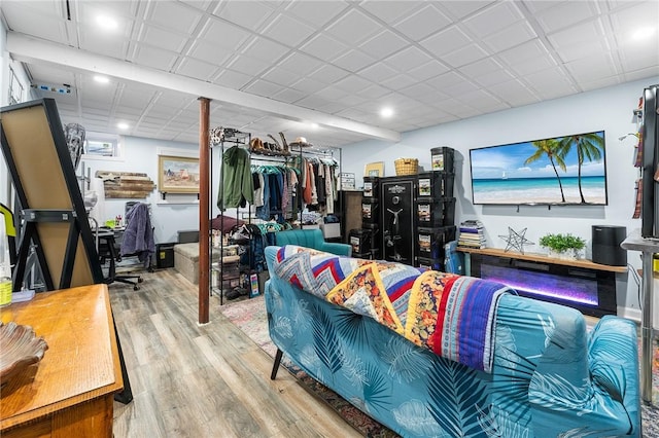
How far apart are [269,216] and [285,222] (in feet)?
1.05

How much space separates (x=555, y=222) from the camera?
3.86m

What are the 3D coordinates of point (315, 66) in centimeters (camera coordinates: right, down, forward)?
(-14, -156, 295)

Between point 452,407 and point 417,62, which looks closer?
point 452,407

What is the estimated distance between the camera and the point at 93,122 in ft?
15.7

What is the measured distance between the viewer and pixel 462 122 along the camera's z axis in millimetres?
4758

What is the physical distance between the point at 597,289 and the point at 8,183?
6.17 meters

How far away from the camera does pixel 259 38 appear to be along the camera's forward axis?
8.04ft

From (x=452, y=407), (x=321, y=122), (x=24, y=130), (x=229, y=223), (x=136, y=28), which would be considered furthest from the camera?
(x=229, y=223)

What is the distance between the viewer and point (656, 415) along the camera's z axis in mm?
1734

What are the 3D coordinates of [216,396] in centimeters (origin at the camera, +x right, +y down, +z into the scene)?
(-76, 120, 195)

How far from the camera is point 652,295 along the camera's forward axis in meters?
1.74

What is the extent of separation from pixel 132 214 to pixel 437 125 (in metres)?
5.40

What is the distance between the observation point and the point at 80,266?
5.03ft

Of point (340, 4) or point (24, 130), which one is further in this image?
point (340, 4)

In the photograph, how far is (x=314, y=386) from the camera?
2.04 m

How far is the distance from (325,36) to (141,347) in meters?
3.17

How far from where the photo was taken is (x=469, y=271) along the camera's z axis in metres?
4.57

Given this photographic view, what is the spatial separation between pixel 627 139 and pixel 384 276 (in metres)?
3.93

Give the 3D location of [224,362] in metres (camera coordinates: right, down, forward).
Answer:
(-0.86, 1.18, 2.37)

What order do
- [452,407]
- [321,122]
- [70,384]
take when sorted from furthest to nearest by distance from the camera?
[321,122], [452,407], [70,384]

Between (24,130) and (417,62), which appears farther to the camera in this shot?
(417,62)

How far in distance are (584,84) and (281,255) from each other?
4.02 meters
